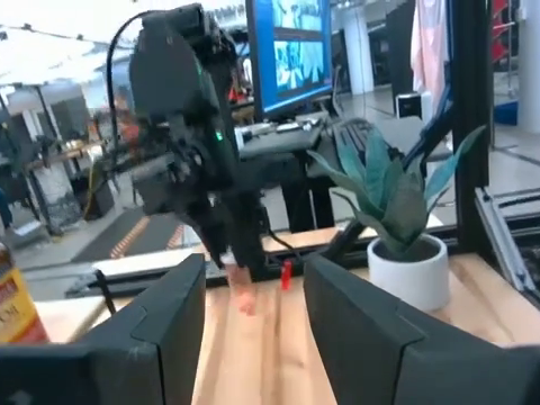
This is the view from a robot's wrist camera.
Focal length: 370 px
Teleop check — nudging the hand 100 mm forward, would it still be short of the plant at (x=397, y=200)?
Yes

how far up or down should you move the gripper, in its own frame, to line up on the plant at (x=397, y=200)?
88 mm down

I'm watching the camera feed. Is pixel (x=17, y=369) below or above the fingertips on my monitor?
Below

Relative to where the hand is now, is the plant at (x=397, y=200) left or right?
Right

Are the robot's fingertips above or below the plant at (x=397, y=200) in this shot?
Below

